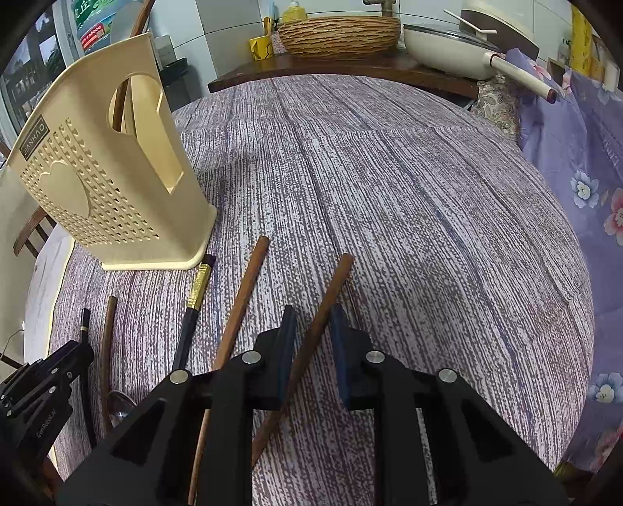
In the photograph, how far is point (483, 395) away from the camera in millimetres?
87

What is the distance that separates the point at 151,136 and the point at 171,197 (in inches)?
1.62

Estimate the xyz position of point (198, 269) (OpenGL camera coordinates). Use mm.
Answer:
(-75, -12, -147)

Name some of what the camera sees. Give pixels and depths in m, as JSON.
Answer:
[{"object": "brown chopstick", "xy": [331, 288], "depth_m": 0.135}]

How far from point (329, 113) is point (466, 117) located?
0.206m

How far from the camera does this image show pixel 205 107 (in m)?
0.371

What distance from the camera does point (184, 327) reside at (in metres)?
0.127

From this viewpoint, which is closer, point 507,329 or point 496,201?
point 507,329

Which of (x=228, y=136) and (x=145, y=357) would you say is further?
(x=228, y=136)

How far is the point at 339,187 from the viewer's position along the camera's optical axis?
18.6 centimetres

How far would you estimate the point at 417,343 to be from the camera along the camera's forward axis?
0.112 m

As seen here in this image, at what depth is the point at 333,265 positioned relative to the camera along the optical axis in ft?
0.477

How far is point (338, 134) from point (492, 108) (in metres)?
0.514

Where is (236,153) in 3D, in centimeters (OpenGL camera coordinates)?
(-8.3, 10.7, -23.6)

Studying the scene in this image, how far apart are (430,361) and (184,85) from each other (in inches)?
38.30

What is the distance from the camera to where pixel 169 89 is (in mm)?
539

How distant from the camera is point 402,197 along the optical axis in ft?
0.565
